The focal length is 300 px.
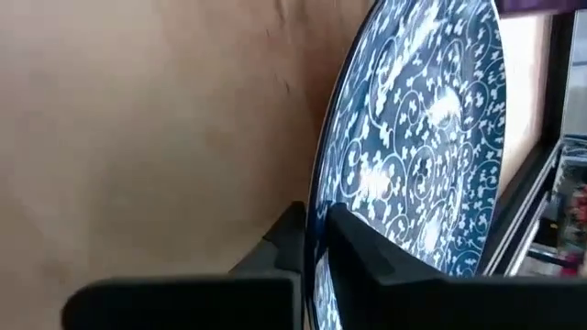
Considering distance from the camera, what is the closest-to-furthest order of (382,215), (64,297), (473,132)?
(64,297)
(382,215)
(473,132)

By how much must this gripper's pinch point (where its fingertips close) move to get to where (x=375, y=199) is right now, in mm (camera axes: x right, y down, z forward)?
(30, -2, 36)

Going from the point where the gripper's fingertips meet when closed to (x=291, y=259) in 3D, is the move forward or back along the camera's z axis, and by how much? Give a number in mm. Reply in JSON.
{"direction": "back", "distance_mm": 45}

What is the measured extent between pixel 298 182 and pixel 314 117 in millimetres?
26

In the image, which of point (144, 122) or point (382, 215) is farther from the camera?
point (382, 215)

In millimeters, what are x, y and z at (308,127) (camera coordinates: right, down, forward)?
(6, -14, 116)

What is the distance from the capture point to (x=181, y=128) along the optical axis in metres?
0.08

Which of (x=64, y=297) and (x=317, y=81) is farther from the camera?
(x=317, y=81)

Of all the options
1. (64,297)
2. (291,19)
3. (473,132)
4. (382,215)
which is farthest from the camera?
(473,132)

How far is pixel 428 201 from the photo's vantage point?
0.591 ft

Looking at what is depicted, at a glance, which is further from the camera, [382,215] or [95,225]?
[382,215]

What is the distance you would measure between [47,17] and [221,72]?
0.04m

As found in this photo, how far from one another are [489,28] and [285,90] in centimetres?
13.7

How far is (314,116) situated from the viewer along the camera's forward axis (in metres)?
0.12

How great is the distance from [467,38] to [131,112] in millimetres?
174

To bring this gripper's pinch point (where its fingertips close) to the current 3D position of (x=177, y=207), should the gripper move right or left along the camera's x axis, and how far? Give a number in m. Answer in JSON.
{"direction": "left", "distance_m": 0.045}

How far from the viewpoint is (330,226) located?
85 mm

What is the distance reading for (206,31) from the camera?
0.278ft

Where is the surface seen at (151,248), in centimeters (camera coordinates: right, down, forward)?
(-4.0, 2.4, 8.4)

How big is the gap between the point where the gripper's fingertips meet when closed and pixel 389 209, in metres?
0.06

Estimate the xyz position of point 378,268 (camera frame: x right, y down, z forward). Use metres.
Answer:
(0.017, 0.021, 0.061)

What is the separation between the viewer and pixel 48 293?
7.0 cm

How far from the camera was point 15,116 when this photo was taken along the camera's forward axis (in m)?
0.06

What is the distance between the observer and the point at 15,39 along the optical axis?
60 mm

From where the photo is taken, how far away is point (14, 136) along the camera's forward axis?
6.2 cm

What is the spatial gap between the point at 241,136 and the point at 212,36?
0.03 metres
